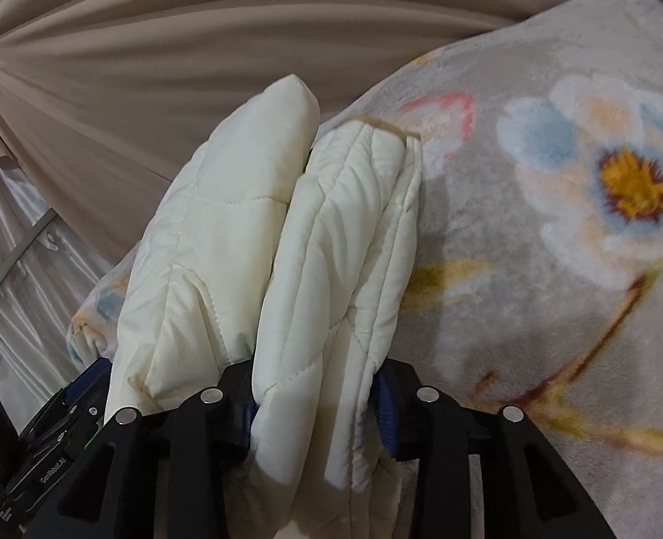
If I'm looking through this camera, how far away is the point at (124, 62)?
Around 26.7 centimeters
Is the point at (255, 446) nearer the camera than the point at (169, 76), or is it the reverse?
The point at (255, 446)
closer to camera: the point at (500, 423) or the point at (541, 186)?
The point at (500, 423)
Would you say the point at (174, 429) or the point at (318, 439) is farther from the camera?
The point at (318, 439)
